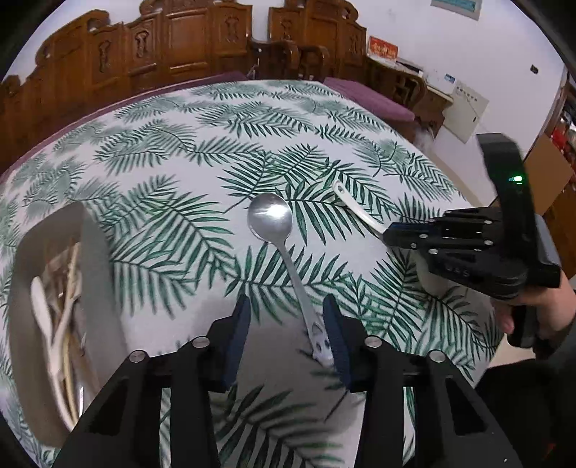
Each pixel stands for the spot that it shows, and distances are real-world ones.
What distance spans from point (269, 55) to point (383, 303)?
98.9cm

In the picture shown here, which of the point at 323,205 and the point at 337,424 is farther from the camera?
the point at 323,205

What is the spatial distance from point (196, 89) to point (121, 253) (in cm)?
52.0

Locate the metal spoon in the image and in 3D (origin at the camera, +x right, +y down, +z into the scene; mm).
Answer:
(270,219), at (-15, -23, 197)

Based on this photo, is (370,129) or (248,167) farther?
(370,129)

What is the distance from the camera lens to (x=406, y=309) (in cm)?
18.3

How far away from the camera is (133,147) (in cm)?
27.5

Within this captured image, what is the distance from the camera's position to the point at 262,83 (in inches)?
19.94

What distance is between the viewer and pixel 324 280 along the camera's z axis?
0.190 m

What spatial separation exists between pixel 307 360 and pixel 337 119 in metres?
0.438

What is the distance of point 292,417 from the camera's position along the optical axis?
12.3 cm

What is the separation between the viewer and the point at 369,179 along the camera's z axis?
0.287m

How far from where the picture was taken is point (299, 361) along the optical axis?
0.488 ft

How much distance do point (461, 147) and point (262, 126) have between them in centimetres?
169.7

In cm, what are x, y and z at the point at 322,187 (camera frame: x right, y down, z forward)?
(4.2, -7.0, 26.0)

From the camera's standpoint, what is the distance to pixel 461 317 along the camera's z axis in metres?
0.182

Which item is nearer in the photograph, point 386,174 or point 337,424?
point 337,424

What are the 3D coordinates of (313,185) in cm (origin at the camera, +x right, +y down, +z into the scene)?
(3.1, -7.2, 26.0)
